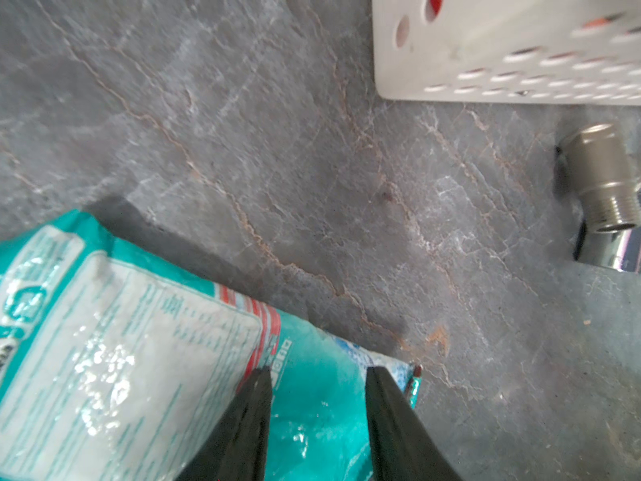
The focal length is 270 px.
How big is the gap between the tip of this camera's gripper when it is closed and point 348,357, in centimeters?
2.0

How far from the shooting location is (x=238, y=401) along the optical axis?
0.249ft

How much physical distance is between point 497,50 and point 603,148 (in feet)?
0.40

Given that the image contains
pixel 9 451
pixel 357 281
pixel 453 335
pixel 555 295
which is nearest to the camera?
pixel 9 451

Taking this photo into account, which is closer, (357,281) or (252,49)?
(252,49)

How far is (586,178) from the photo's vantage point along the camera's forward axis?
14.4cm

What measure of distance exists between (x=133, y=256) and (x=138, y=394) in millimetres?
37

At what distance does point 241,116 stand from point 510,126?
14.2cm

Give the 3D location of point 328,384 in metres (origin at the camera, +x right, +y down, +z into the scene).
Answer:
(0.003, 0.050, 0.102)

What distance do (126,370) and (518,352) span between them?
0.706ft

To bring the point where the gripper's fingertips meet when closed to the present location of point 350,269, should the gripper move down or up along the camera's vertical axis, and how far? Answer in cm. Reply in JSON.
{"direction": "up", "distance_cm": 3.5}

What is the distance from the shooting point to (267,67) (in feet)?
0.33

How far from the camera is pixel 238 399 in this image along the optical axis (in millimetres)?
76

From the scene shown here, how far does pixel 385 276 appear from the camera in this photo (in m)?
0.13

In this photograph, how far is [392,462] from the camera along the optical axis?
6.8cm

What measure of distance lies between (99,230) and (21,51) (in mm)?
54

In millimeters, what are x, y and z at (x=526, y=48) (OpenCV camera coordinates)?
(54, -47, 70)

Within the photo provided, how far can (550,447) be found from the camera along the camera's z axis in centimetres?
21.4

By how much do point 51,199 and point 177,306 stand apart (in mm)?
53

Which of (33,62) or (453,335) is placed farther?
(453,335)

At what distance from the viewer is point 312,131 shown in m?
0.11

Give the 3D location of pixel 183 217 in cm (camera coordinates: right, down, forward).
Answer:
(-5.1, -0.8, 9.8)

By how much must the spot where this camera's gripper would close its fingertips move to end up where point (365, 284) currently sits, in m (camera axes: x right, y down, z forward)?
(0.024, -0.028, 0.034)

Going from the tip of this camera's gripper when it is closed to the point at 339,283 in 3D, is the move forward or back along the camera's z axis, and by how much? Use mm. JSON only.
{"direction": "forward", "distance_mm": 29}

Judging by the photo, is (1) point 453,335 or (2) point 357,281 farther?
(1) point 453,335

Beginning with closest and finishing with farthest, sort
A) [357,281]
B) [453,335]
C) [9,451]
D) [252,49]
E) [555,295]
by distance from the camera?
[9,451] → [252,49] → [357,281] → [453,335] → [555,295]

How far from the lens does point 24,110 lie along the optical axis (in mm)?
77
